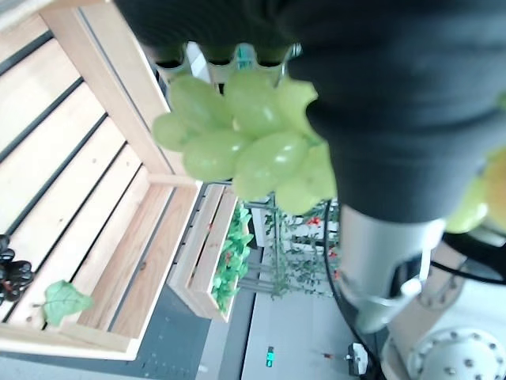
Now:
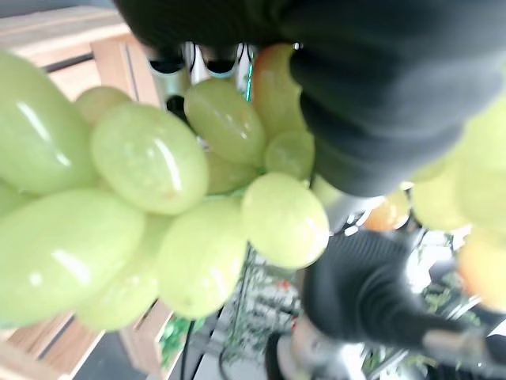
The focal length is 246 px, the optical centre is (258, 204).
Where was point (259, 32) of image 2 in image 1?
on the gripper
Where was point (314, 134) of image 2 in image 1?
moved
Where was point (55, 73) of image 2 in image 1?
[25, 59]
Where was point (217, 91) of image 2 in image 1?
moved
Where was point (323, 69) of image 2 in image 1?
on the gripper
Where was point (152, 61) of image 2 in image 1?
on the gripper
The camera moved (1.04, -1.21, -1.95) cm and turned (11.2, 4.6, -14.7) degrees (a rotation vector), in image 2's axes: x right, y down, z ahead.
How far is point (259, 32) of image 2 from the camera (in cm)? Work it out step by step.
Match in image 1: it moves with the camera, so can't triangulate
Depth by eye ≈ 6.8 cm
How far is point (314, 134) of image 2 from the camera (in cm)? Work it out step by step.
Match in image 1: it moved, so can't triangulate
Depth by eye ≈ 6.8 cm
